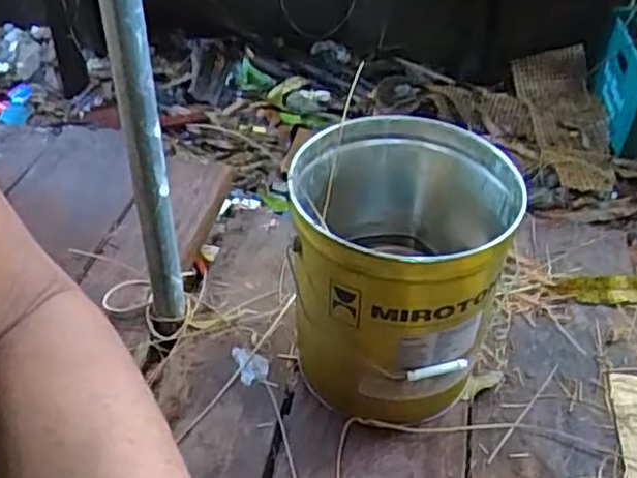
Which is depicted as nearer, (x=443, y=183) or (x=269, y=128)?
(x=443, y=183)

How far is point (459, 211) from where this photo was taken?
1.027 meters

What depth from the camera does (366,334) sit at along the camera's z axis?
0.881 meters

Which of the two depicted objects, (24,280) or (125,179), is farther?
(125,179)

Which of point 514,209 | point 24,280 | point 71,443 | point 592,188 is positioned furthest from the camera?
point 592,188

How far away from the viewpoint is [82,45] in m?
2.071

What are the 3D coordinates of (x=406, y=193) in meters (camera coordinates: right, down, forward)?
(0.137, -0.070, 1.081)

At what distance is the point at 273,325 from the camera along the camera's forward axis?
1142 millimetres

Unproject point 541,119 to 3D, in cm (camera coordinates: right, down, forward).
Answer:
(68.7, -36.8, 213.1)

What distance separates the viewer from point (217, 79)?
7.044ft

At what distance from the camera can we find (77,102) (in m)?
2.062

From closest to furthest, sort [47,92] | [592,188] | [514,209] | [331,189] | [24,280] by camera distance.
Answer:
[24,280], [514,209], [331,189], [592,188], [47,92]

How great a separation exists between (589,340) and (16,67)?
1.850 m

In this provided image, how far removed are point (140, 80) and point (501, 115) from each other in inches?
58.38

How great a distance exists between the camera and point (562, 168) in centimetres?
192.4

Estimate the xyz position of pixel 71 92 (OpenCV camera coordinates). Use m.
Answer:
(-0.759, -0.451, 2.192)

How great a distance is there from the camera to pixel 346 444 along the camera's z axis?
98.1 cm

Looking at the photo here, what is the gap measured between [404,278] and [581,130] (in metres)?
1.493

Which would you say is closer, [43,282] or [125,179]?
[43,282]

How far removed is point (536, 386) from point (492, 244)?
15.22 inches

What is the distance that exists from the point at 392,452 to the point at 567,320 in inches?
16.22

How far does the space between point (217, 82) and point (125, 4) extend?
1316 mm

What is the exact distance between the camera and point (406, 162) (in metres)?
1.046
